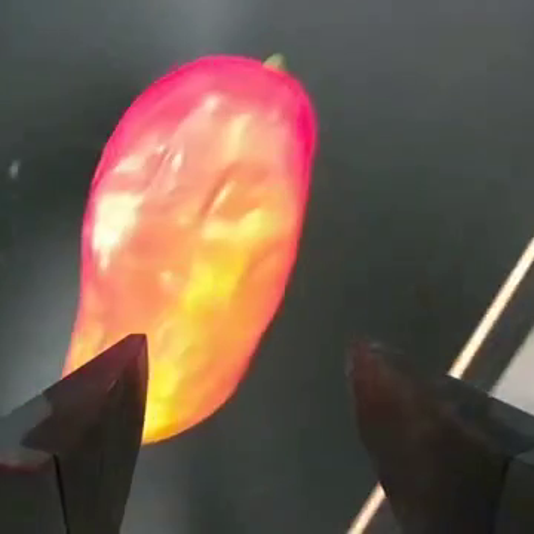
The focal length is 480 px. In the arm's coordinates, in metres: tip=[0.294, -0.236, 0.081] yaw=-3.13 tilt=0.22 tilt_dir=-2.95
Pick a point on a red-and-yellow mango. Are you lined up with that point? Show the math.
Red-and-yellow mango: pixel (202, 223)
Spot straight below the gripper: (250, 355)
Error right in the picture ~ -0.012 m
Error up in the picture ~ 0.031 m
Picture right, in the arm's axes = (cos(yaw), sin(yaw)) = (cos(-3.13), sin(-3.13)) = (-1.000, -0.012)
Picture up, in the arm's axes = (-sin(yaw), cos(yaw)) = (0.012, -1.000)
Move = error right * picture right + error up * picture up = -0.012 * (-1.000, -0.012) + 0.031 * (0.012, -1.000) = (0.012, -0.031) m
New position = tip + move = (0.294, -0.236) + (0.012, -0.031) = (0.306, -0.267) m
Length of the move = sqrt(0.012**2 + (-0.031)**2) = 0.033 m
Lined up (within 0.02 m)? 0.033 >= 0.02, so no
